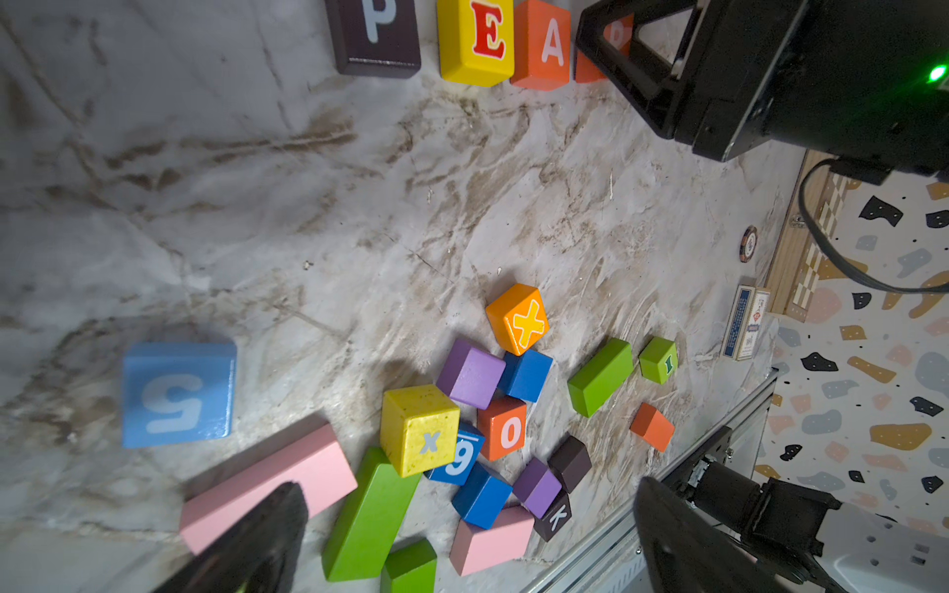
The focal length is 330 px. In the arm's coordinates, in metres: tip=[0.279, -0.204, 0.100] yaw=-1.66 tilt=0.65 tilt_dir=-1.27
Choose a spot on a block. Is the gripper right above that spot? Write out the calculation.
Block: pixel (176, 377)
Where the gripper would land: (366, 376)
Offset right in the image ≈ -0.068 m
Offset up in the image ≈ 0.024 m
Image right, in the arm's axes = (cos(yaw), sin(yaw)) = (cos(-1.66), sin(-1.66)) = (-0.089, -0.996)
Image up, in the arm's axes = (-sin(yaw), cos(yaw)) = (0.996, -0.089)
Move = offset right × image right + offset up × image up = -0.068 × (-0.089, -0.996) + 0.024 × (0.996, -0.089) = (0.030, 0.066) m
Target = tip + move = (0.279, -0.204) + (0.030, 0.066) = (0.309, -0.138) m
Length of the move = √(0.030² + 0.066²) = 0.072 m
Lined up (within 0.02 m)? 0.072 ≥ 0.02, so no
